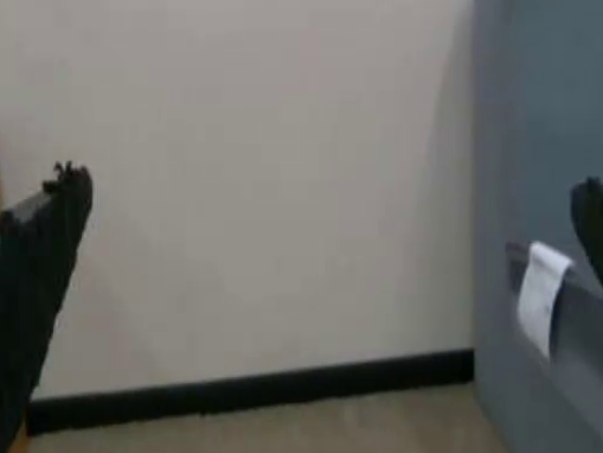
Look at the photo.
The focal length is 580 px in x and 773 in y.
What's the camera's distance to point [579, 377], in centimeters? ~64.3 centimeters.
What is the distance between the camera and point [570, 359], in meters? ~0.656 meters.
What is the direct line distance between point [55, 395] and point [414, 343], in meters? ~0.660 meters.
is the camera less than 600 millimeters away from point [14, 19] No.
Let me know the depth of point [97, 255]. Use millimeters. ~1000 millimeters.
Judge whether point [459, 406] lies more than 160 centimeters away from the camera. No.
